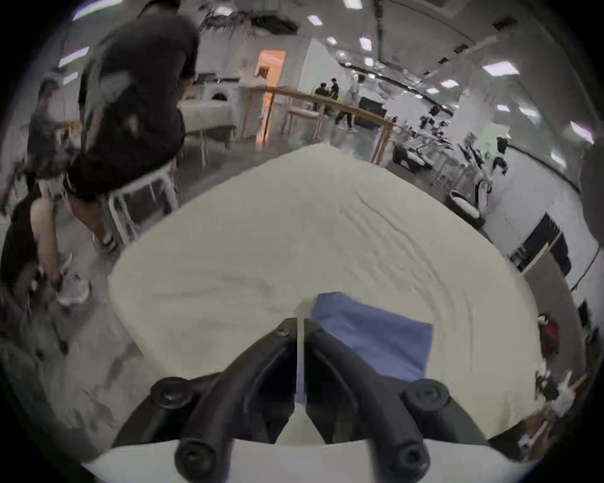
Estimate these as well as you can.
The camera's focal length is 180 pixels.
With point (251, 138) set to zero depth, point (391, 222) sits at -167.5 centimeters.
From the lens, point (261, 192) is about 44.5 centimeters away.
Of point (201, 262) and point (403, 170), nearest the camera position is point (201, 262).
